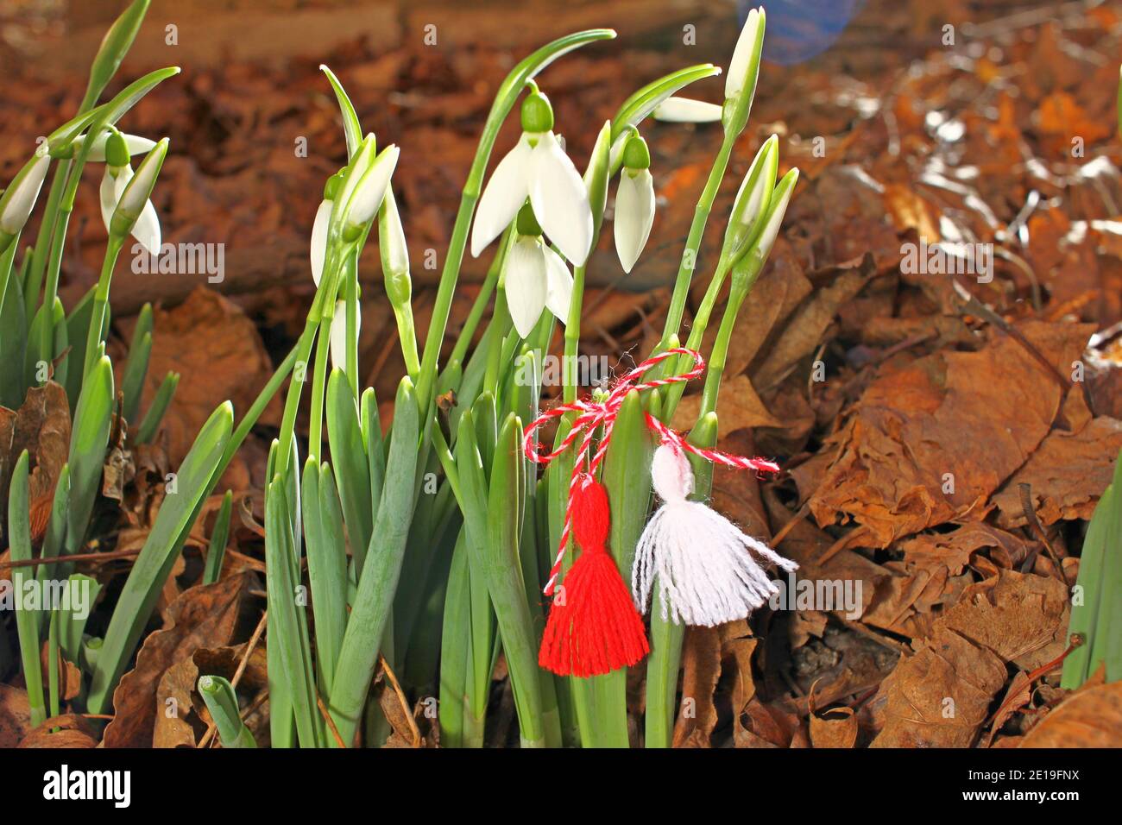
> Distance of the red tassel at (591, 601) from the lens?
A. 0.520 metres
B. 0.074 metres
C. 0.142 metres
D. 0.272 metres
D
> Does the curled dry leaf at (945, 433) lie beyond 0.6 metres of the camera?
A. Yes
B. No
B
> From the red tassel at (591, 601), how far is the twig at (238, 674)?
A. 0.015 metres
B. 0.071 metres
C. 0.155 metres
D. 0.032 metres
B
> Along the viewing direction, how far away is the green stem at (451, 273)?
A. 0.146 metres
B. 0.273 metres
B
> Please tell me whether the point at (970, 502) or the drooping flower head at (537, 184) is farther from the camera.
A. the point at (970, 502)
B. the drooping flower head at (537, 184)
A
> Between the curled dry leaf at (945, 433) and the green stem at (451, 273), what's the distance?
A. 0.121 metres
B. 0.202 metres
A
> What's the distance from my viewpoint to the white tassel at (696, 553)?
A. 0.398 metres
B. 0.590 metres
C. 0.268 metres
C
